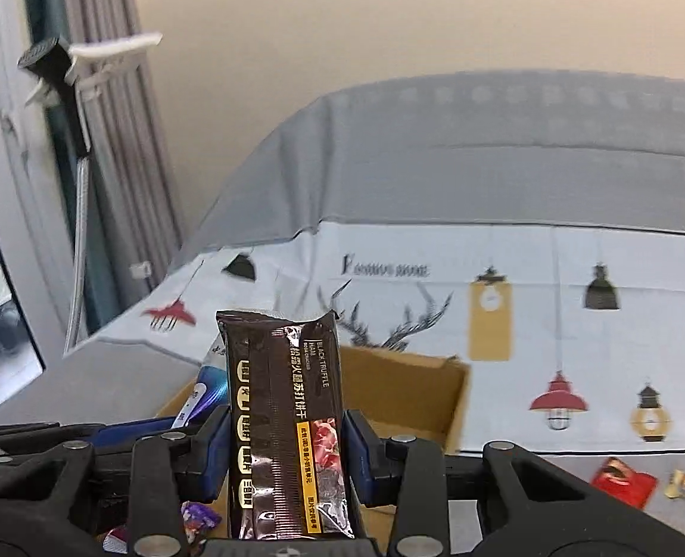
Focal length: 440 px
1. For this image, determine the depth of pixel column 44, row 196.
Roughly 0.907 m from the viewpoint.
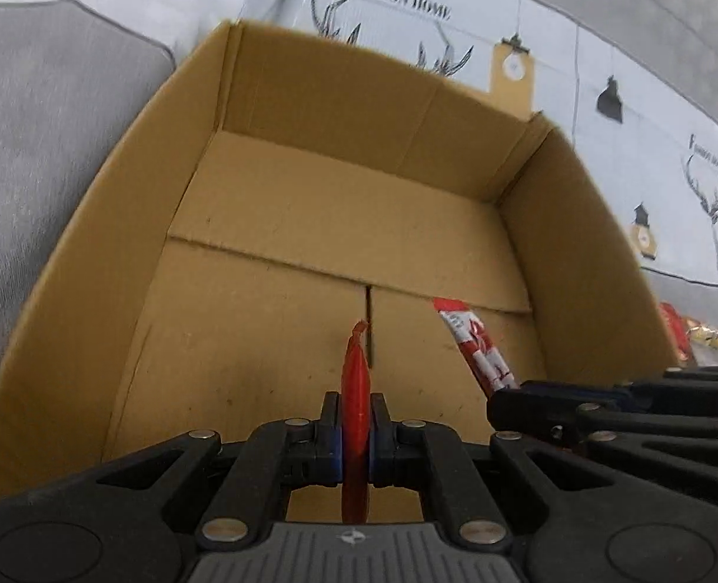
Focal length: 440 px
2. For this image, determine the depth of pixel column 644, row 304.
Roughly 0.216 m from the viewpoint.
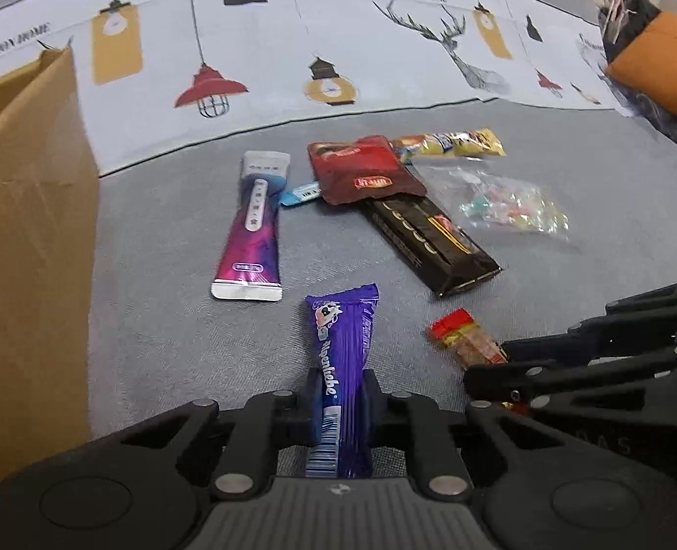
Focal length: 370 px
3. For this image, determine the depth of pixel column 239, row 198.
Roughly 0.260 m from the viewpoint.
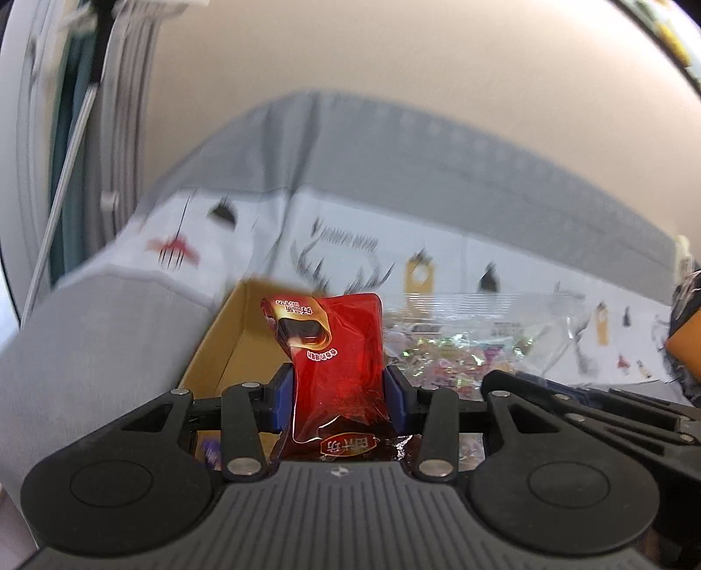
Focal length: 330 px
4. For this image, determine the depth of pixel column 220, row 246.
Roughly 0.457 m from the viewpoint.
